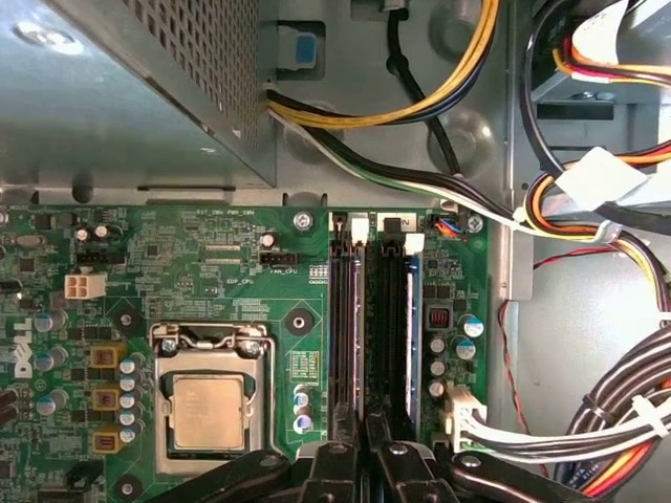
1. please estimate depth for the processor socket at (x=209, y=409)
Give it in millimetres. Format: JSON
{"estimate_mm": 176}
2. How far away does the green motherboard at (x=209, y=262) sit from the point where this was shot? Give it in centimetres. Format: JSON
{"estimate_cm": 18.0}
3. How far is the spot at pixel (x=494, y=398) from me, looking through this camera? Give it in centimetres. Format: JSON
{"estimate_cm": 18.8}
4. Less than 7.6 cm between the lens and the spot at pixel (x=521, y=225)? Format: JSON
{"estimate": false}
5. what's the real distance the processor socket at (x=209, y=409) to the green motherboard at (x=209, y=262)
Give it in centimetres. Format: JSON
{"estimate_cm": 6.3}
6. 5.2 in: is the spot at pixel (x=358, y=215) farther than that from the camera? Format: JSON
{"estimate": true}
